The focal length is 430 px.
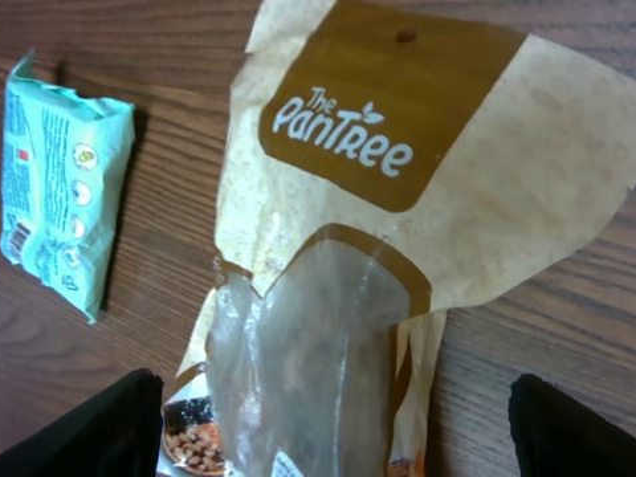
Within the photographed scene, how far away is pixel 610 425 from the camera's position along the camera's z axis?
66 mm

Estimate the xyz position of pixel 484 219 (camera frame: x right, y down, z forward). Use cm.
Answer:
(4.3, -0.5, 10.9)

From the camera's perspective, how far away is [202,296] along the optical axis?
0.223 metres

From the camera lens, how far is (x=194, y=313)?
22.8 cm

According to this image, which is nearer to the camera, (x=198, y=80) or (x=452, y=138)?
(x=452, y=138)

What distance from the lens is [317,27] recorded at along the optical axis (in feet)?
0.499

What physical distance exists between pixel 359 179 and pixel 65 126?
0.163 metres

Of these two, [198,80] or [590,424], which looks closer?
[590,424]

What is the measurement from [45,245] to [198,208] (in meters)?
0.095

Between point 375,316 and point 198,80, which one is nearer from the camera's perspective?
point 375,316

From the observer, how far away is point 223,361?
0.598 feet

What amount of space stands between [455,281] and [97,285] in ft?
0.671

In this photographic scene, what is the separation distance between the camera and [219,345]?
0.184 metres

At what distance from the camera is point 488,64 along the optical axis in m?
0.118

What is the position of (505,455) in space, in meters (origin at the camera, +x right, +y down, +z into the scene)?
(0.074, 0.085, 0.163)

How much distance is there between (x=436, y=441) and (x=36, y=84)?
0.818ft

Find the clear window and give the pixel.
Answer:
[312, 351]

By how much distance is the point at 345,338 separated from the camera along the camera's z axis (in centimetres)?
13.6
